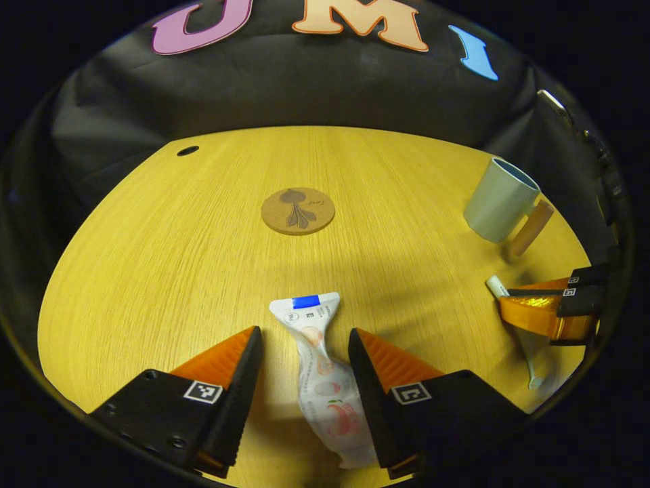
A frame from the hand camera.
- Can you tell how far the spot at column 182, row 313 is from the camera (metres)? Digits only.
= 0.139
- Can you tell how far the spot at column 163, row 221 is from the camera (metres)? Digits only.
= 0.214
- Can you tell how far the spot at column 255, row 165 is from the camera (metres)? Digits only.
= 0.314
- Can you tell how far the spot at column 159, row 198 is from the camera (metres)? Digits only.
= 0.252
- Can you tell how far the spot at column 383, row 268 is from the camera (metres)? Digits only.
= 0.182
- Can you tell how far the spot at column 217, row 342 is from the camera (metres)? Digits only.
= 0.126
